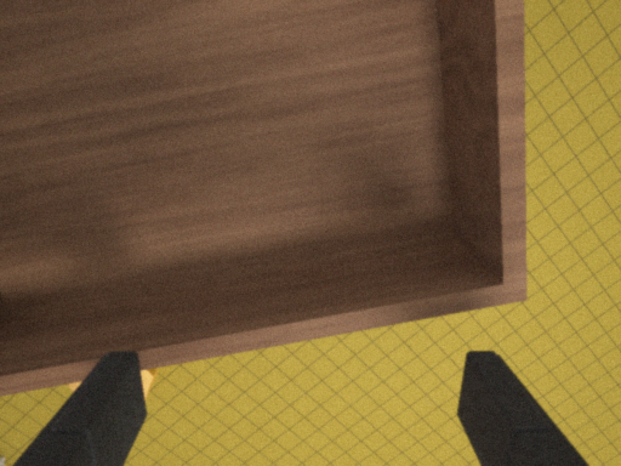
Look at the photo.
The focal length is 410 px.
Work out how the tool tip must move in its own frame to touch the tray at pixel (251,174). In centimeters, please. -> Go 2.0 cm left, 5.3 cm up and 6.0 cm forward.
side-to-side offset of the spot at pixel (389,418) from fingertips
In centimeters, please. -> About 4.4 cm right.
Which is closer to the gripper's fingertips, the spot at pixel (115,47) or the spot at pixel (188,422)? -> My pick is the spot at pixel (188,422).
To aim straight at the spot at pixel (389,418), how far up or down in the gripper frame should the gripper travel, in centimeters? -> Moving 7.4 cm down aligns it.
